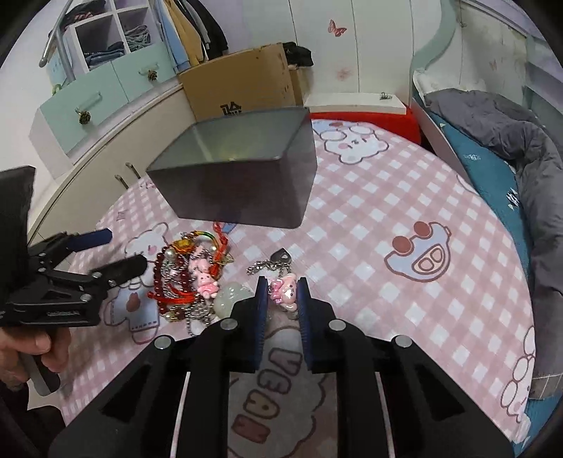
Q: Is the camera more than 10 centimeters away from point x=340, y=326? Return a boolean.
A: False
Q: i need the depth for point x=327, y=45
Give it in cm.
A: Point x=327, y=45 sits about 101.2 centimeters away.
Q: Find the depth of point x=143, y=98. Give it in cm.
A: I'd say 71.0 centimeters.
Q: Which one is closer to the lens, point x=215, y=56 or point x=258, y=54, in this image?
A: It's point x=258, y=54.
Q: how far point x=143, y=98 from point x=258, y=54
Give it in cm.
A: About 55.5 centimeters apart.
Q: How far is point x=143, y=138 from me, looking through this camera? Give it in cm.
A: Maybe 68.0 centimeters.
